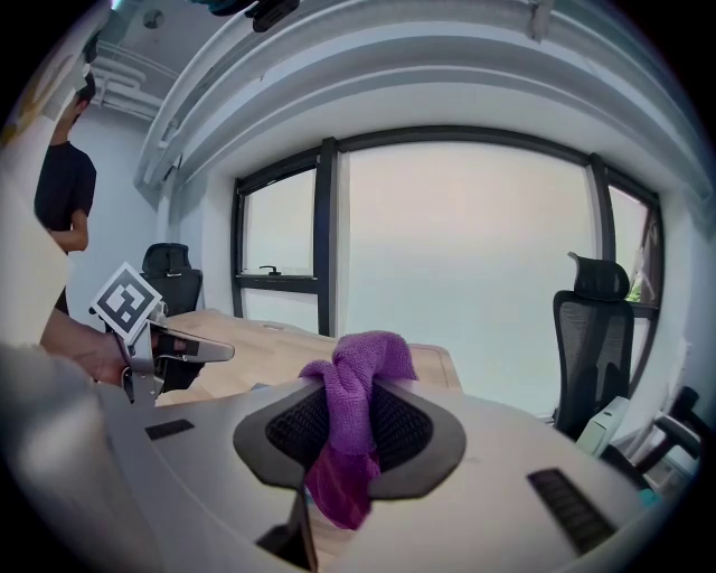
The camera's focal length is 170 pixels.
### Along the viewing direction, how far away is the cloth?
Approx. 0.087 m.

